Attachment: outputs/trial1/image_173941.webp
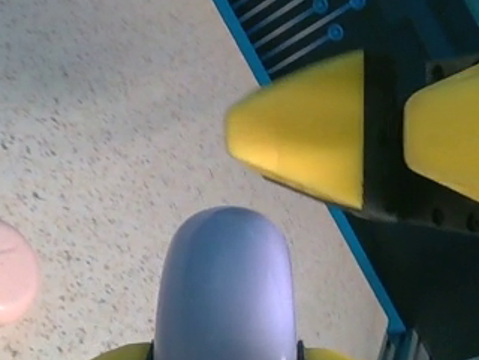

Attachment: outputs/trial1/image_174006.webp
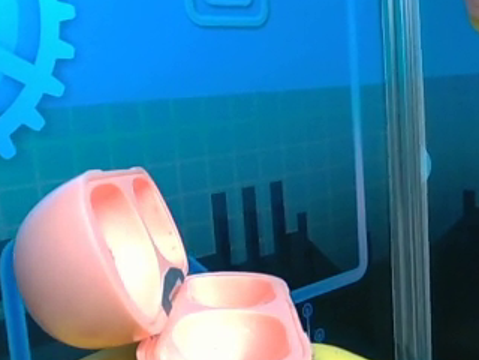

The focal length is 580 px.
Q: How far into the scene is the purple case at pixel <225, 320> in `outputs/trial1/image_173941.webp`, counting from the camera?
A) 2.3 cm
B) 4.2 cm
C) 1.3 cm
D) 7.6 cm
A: D)
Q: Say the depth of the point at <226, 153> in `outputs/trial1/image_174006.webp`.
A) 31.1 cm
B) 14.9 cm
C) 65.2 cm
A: C)
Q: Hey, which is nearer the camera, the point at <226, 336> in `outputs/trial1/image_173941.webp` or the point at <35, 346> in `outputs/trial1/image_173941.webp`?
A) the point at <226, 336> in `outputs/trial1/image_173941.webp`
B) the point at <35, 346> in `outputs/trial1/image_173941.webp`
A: A)
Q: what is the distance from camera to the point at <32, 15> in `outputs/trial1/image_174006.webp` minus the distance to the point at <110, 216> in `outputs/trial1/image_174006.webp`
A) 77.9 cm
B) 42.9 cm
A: B)
